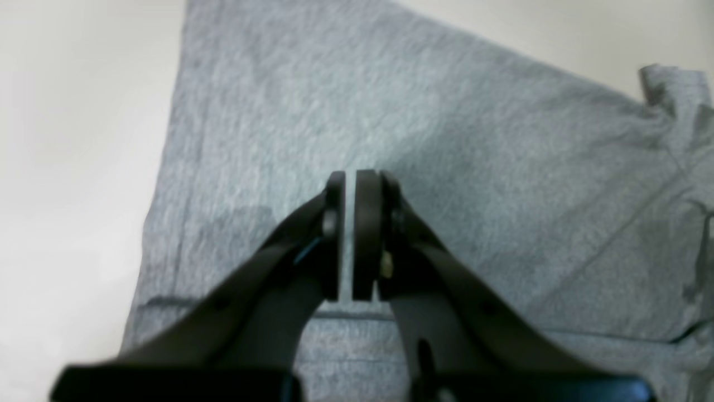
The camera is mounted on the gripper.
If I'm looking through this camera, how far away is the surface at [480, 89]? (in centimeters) Somewhere near 24.6 cm.
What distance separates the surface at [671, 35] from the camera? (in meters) 0.335 m or so.
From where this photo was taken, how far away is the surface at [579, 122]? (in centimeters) Its depth is about 27.6 cm.
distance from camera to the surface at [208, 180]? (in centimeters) Looks like 18.1 cm.
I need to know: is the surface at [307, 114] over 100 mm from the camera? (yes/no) Yes
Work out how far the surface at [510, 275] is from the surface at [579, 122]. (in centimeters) 15.9 cm
